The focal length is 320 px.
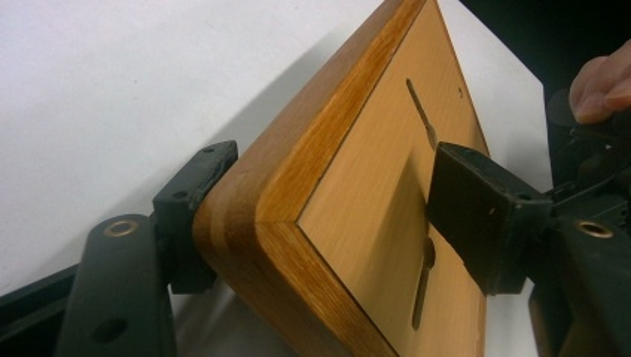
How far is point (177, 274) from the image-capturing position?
2.95 inches

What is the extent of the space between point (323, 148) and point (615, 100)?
0.15m

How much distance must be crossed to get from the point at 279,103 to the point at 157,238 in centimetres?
10.6

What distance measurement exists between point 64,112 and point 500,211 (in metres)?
0.14

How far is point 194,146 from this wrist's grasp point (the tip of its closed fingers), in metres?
0.06

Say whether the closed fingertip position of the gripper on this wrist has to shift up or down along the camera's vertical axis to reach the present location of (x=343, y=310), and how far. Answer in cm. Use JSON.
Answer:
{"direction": "down", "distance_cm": 2.6}

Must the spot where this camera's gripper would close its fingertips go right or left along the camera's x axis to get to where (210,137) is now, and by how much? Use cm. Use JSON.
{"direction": "left", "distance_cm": 5.3}

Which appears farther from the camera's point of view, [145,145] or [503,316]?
[503,316]

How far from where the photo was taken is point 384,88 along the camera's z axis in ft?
0.30

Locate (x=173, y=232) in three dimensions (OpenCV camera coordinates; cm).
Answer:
(-3.2, 1.2, 7.2)

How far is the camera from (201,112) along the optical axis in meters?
0.14

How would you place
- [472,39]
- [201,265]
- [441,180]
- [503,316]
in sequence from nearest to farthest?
[201,265] → [441,180] → [503,316] → [472,39]

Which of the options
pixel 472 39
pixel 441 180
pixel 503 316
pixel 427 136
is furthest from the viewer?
pixel 472 39

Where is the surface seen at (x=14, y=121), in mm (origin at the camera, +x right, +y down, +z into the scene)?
(-94, -18, 100)

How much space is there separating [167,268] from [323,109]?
0.165 feet

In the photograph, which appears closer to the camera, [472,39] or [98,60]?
[98,60]

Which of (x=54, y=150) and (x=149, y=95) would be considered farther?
(x=149, y=95)

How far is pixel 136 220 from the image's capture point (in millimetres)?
73

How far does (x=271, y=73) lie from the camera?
0.558 ft

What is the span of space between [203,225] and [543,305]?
0.236ft

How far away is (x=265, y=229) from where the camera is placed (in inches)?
2.14

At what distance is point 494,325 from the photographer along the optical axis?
165mm

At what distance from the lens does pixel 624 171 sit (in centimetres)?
12.2

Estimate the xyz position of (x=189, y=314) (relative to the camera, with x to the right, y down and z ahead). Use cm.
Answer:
(-3.8, 4.1, 9.8)

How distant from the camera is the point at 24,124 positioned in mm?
101

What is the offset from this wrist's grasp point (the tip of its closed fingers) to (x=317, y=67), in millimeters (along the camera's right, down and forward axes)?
(-9, -69, 82)

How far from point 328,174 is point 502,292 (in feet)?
0.18
